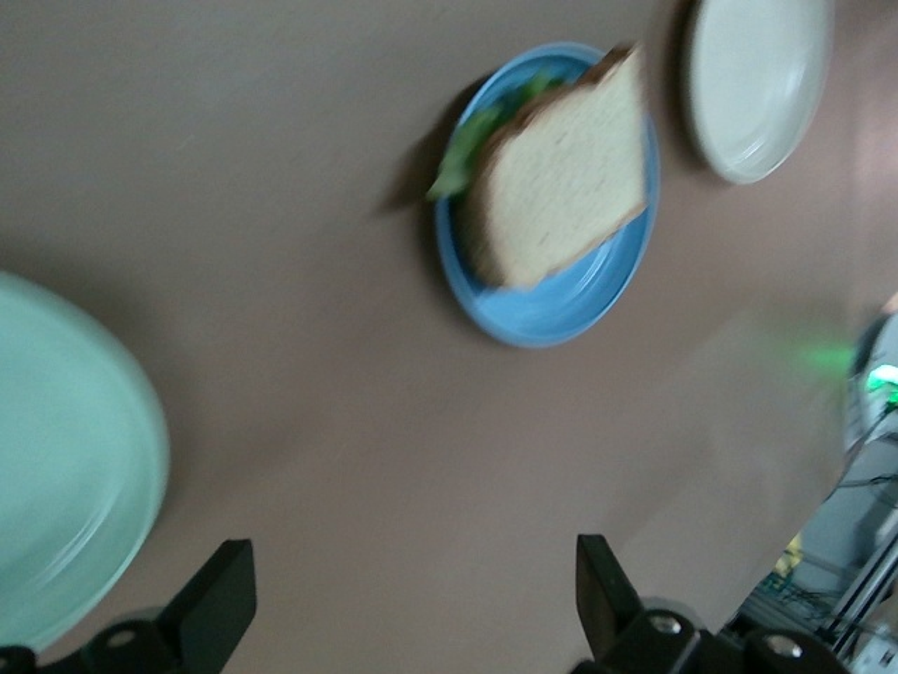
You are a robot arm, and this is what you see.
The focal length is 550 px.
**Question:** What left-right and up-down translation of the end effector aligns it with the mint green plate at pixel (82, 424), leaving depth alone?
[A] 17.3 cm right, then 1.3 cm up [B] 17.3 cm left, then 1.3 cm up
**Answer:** B

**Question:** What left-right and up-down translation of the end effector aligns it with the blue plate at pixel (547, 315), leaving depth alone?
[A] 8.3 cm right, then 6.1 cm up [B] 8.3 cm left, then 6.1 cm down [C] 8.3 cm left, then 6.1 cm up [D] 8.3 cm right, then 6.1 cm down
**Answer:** A

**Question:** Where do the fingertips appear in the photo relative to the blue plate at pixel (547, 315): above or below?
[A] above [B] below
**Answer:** B

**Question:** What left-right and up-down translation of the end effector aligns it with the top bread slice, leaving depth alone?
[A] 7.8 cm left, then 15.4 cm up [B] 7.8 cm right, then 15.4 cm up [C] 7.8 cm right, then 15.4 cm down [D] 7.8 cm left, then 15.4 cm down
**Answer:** B

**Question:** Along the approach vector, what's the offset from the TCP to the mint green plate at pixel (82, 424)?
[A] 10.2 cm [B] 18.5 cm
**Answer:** A

